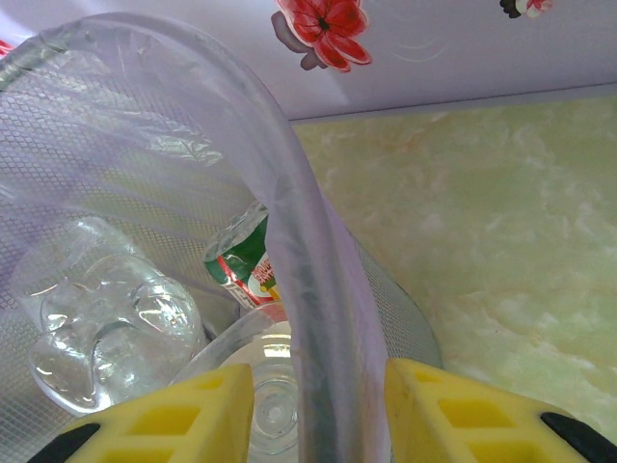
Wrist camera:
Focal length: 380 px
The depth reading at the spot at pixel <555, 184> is 0.304 metres.
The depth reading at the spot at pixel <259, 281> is 0.203 metres.
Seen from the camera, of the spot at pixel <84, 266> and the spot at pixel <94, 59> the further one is the spot at pixel <84, 266>.
